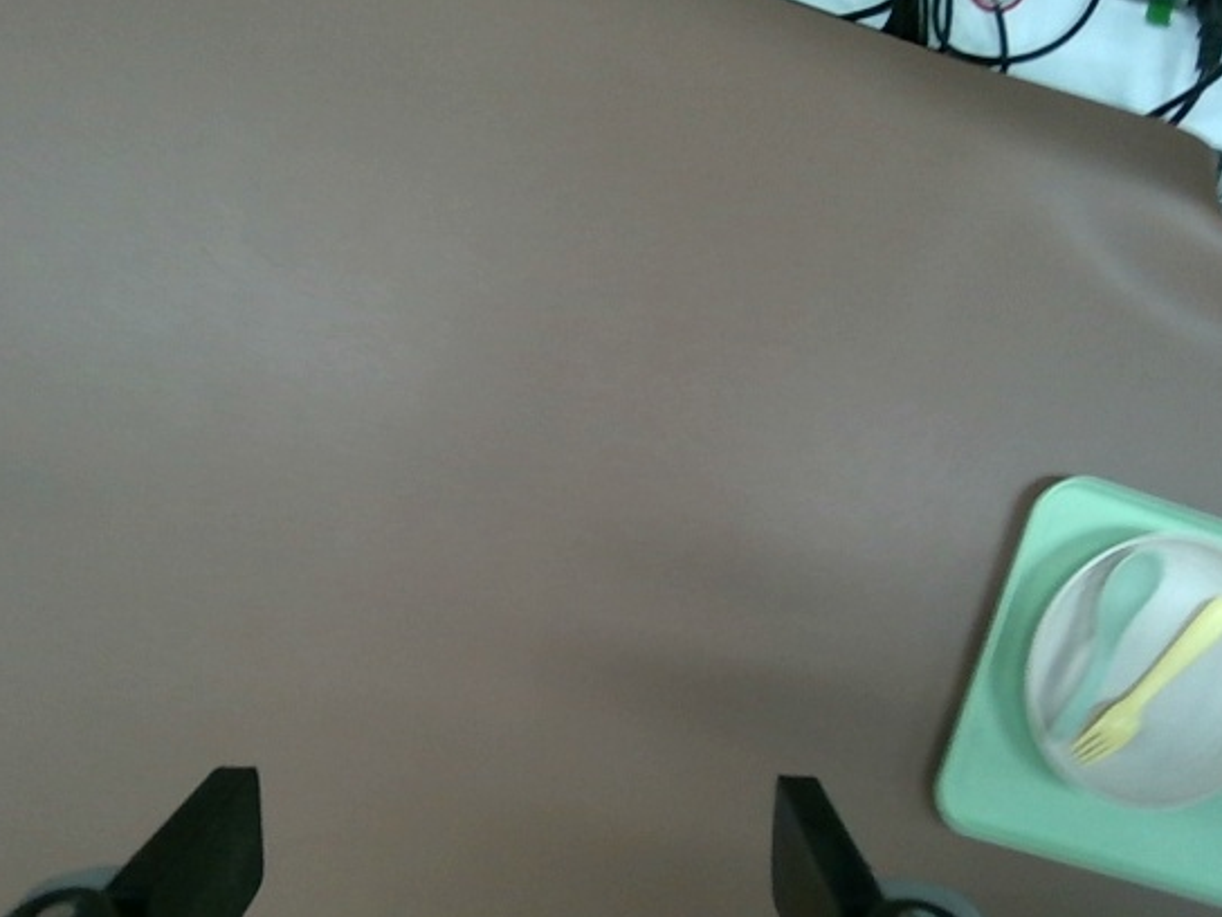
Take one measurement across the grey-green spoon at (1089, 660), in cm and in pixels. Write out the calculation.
True size ≈ 14.5 cm
Edges: (1052, 730), (1149, 550)
Size in pixels = √((1149 − 1052)² + (730 − 550)²) = 204 px
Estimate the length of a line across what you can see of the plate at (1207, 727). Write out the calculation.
True size ≈ 19.8 cm
Edges: (1154, 536), (1154, 805)
Size in pixels = 805 − 536 = 269 px
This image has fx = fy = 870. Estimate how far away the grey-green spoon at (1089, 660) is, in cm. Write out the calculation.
Distance from the camera = focal length × true size / size in pixels = 870 × 14.5 / 204 = 61.8 cm
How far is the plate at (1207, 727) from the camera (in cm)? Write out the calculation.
Distance from the camera = focal length × true size / size in pixels = 870 × 19.8 / 269 = 64.0 cm
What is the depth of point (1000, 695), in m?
0.620
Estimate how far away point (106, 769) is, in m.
0.572
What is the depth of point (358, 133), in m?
0.558
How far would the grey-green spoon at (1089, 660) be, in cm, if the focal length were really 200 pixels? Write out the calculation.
Distance from the camera = focal length × true size / size in pixels = 200 × 14.5 / 204 = 14.2 cm
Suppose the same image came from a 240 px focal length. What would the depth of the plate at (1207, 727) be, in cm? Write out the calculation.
Distance from the camera = focal length × true size / size in pixels = 240 × 19.8 / 269 = 17.7 cm
